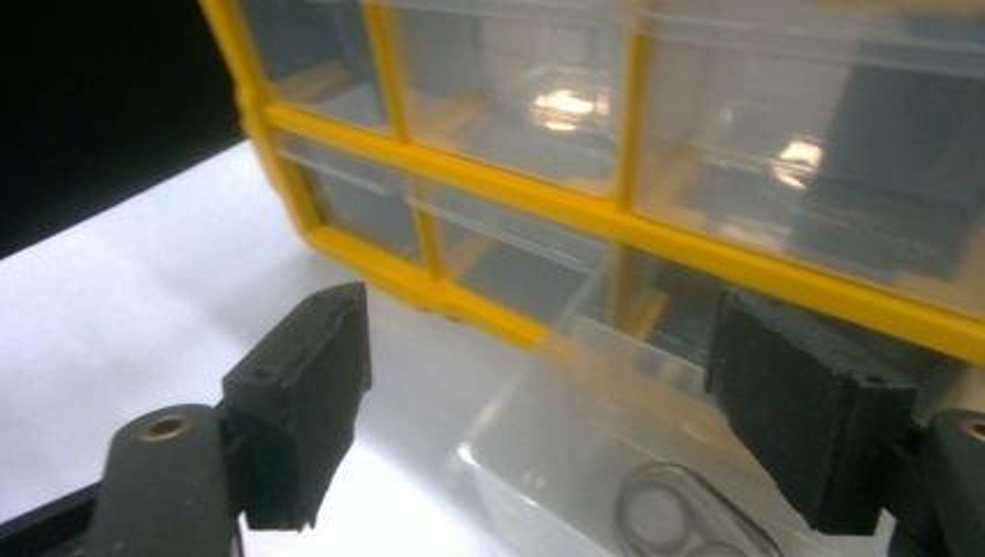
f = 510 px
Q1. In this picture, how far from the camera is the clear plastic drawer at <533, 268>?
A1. 26.5 cm.

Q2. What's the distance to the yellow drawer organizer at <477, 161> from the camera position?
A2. 23.8 cm.

